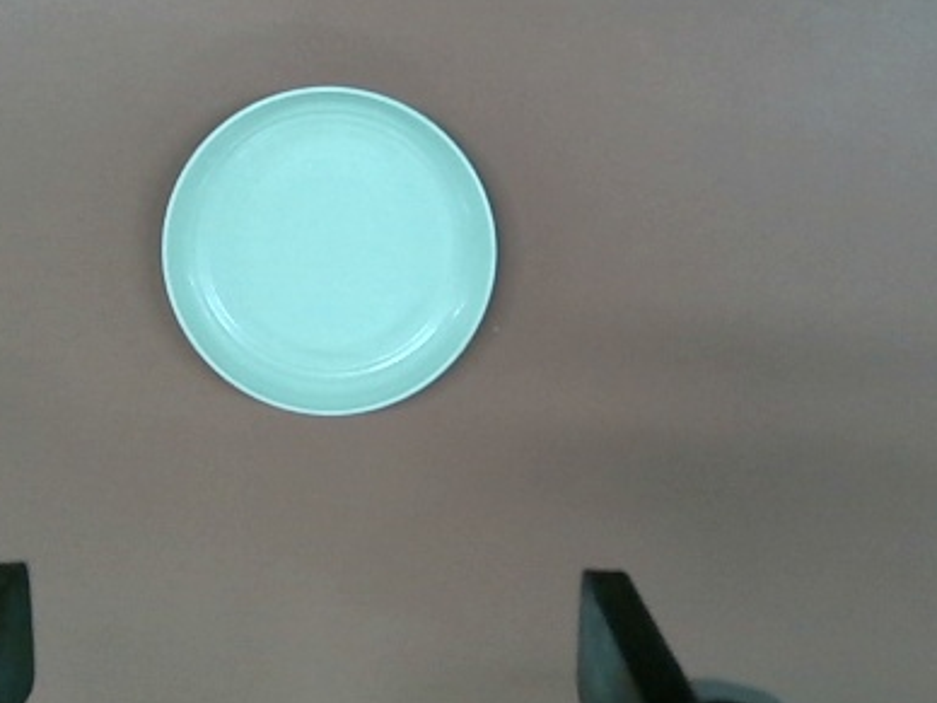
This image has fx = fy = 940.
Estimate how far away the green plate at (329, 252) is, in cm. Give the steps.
Physical size ~ 20.1 cm
Edges: (163, 251), (498, 251)
Size in pixels = 498 - 163 = 335 px
Distance = focal length * physical size / size in pixels = 940 * 20.1 / 335 = 56.4 cm
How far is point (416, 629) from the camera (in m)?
0.629
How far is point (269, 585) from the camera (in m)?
0.625
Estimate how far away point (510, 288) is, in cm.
58.6
